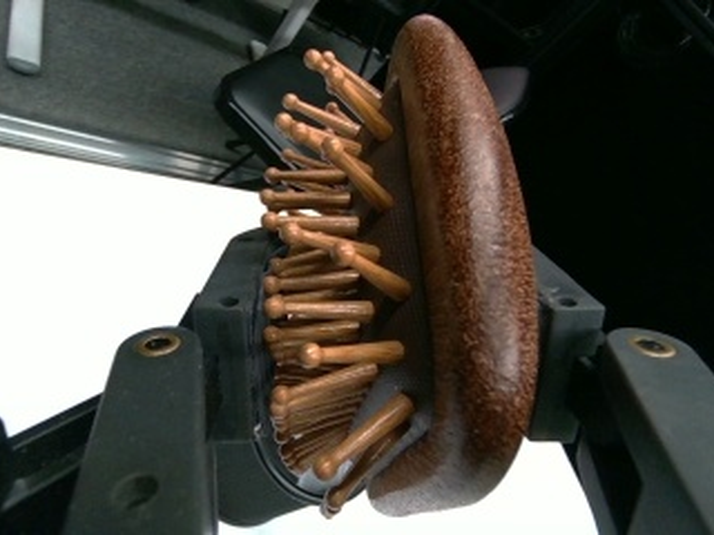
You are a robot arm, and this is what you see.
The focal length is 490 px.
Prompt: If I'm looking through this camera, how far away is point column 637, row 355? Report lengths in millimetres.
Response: From where the picture was taken, point column 637, row 355 is about 74 mm away.

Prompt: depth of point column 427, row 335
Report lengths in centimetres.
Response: Point column 427, row 335 is at a depth of 7.5 cm.

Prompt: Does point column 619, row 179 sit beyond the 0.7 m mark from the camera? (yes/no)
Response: yes

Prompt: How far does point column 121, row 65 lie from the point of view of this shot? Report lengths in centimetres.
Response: From the viewpoint of this photo, point column 121, row 65 is 134.3 cm away.

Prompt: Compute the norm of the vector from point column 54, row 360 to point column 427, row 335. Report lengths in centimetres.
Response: The estimated distance from point column 427, row 335 to point column 54, row 360 is 30.2 cm.

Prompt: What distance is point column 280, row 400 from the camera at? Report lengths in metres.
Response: Point column 280, row 400 appears at a camera distance of 0.081 m.

